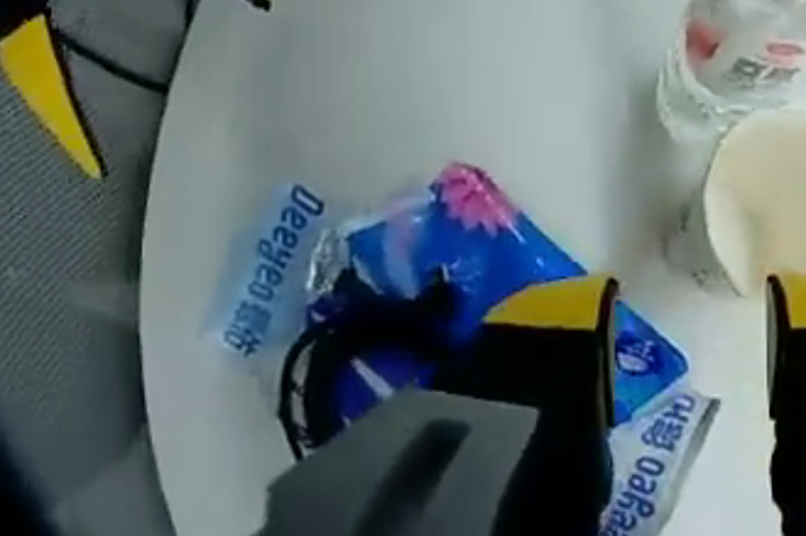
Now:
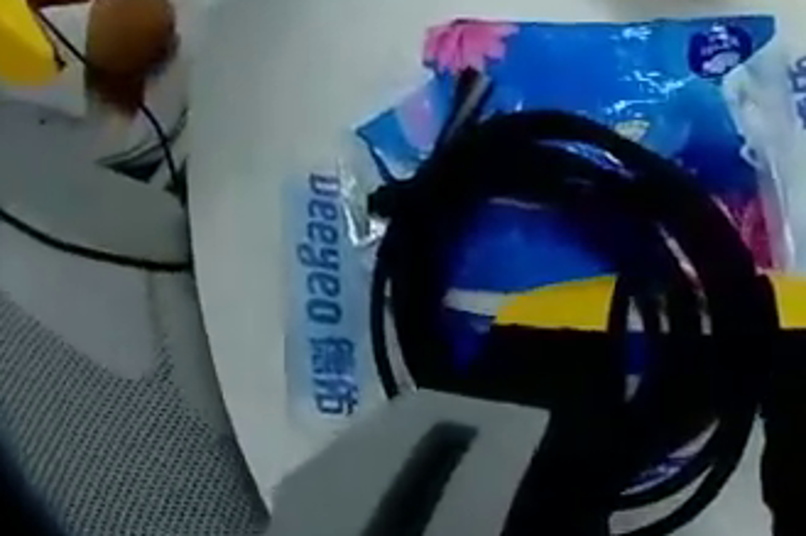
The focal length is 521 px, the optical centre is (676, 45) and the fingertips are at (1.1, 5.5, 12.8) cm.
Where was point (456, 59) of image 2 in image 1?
[456, 207]
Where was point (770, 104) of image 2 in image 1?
[634, 410]
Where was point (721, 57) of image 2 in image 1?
[634, 359]
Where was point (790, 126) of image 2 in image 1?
[634, 428]
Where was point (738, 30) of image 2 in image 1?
[659, 352]
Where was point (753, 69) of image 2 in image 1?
[643, 384]
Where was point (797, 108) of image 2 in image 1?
[649, 423]
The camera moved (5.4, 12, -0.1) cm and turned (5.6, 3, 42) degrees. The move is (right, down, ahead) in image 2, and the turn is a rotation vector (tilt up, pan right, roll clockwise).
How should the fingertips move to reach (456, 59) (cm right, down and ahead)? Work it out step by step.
Same point in image 1: (456, 207)
Lens distortion: too large to triangulate
Depth ≈ 17.4 cm
Right of the camera ≈ -7.8 cm
Down from the camera ≈ 0.5 cm
Offset = (right, down, depth) - fingertips = (-7.8, 0.5, 17.4) - (1.1, 5.5, 12.8) = (-8.9, -5.0, 4.6) cm
Between the fingers? no
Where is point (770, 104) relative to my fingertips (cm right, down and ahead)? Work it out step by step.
Same point in image 1: (634, 410)
Lens distortion: too large to triangulate
Depth ≈ 15.7 cm
Right of the camera = (x - centre x) * depth / focal length = (770 - 676) * 15.7 / 521 = 2.8 cm
Down from the camera = (y - centre y) * depth / focal length = (104 - 45) * 15.7 / 521 = 1.8 cm
Offset = (right, down, depth) - fingertips = (2.8, 1.8, 15.7) - (1.1, 5.5, 12.8) = (1.7, -3.7, 2.9) cm
Between the fingers? no
